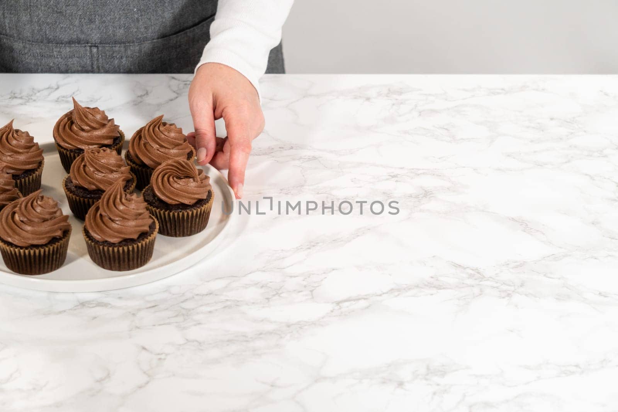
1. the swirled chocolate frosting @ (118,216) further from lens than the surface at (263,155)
no
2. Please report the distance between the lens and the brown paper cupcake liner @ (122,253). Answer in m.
0.851
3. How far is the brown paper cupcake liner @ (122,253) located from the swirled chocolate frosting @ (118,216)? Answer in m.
0.034
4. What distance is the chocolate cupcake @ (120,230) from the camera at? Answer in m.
0.850
